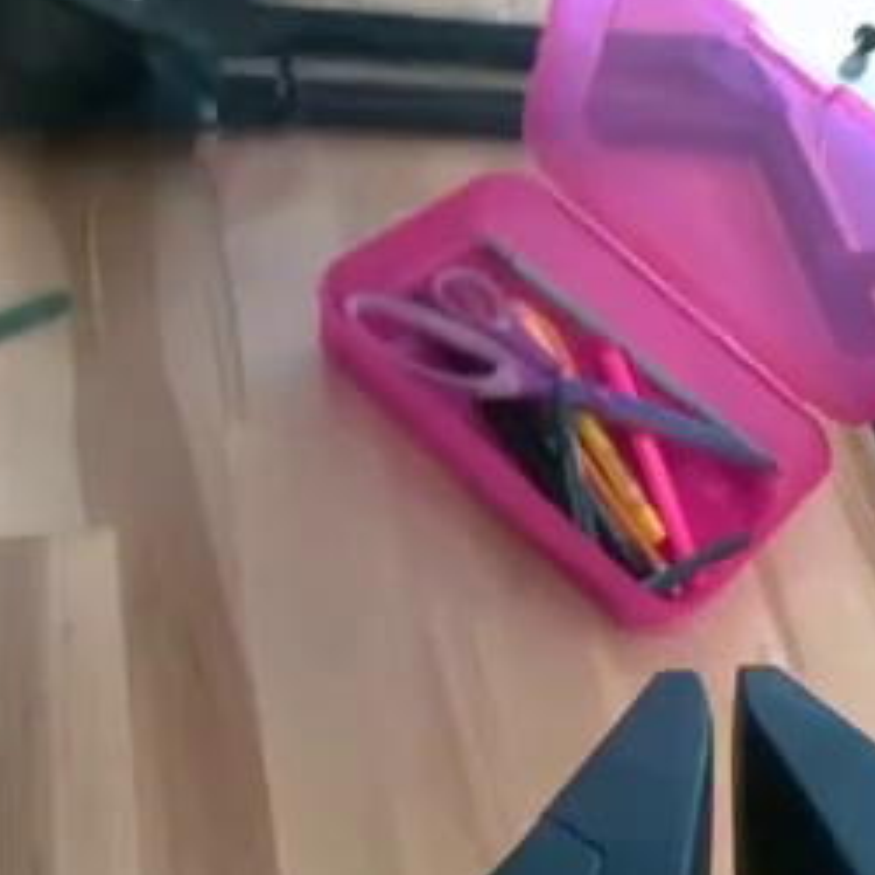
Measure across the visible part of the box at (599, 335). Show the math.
Real span ≈ 21.1 cm
Endpoints: (474, 491), (811, 75)
Span in the image = √((811 - 474)² + (491 - 75)²) = 535 px
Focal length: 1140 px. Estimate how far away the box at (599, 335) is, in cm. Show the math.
Distance from the camera = focal length · real span / span in the image = 1140 · 21.1 / 535 = 45.0 cm
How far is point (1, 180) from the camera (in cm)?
49.8
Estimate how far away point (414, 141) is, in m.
0.589
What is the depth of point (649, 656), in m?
0.478
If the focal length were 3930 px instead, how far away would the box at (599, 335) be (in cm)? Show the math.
Distance from the camera = focal length · real span / span in the image = 3930 · 21.1 / 535 = 155.0 cm
